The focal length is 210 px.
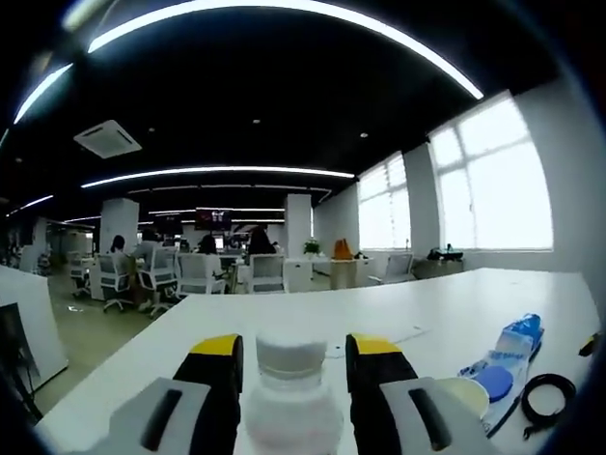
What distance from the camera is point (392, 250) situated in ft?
12.256

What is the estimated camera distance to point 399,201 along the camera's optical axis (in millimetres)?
3583

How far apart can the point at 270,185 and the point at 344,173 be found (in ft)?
6.449

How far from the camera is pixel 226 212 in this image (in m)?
3.349

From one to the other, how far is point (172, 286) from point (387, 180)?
4370 millimetres

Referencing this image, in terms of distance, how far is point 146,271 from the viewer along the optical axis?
220.6 cm

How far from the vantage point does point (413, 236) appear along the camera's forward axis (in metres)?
3.124

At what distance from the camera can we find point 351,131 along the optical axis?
120.99 inches

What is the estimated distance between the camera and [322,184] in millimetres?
5601

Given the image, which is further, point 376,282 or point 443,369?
point 376,282

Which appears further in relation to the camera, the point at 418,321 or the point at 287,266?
the point at 287,266

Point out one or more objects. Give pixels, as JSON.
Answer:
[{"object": "paper cup", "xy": [461, 393]}, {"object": "white-capped bottle", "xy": [290, 401]}]

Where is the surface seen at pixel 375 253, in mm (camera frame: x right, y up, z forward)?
(1477, -512, 3943)

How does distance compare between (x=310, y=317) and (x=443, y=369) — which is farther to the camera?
(x=310, y=317)

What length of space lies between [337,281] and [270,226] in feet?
8.683

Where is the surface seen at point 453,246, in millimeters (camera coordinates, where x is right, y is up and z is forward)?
(2112, -227, 2302)

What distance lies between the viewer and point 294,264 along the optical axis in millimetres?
3198

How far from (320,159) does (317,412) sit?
431.1 cm
